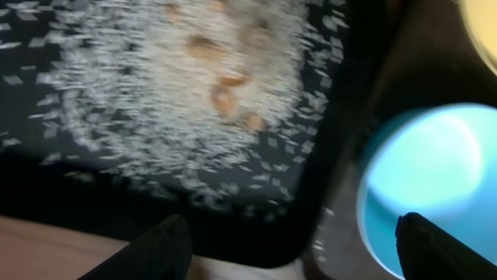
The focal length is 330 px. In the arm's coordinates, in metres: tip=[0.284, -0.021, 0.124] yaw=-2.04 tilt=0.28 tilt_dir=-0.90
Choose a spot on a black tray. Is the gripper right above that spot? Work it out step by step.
Black tray: pixel (97, 209)
Where the gripper would land: (267, 126)
Error right in the picture ~ -0.110 m
Error up in the picture ~ -0.050 m
Picture right, in the arm's axes = (cos(yaw), sin(yaw)) = (cos(-2.04), sin(-2.04)) = (-0.452, -0.892)
Picture up, in the arm's axes = (-sin(yaw), cos(yaw)) = (0.892, -0.452)
Move = error right * picture right + error up * picture up = -0.110 * (-0.452, -0.892) + (-0.050) * (0.892, -0.452) = (0.005, 0.121) m
Target = tip + move = (0.284, -0.021) + (0.005, 0.121) = (0.289, 0.100) m
Distance to move = sqrt(0.005**2 + 0.121**2) = 0.121 m
Lined up (within 0.02 m)? 0.121 >= 0.02, so no
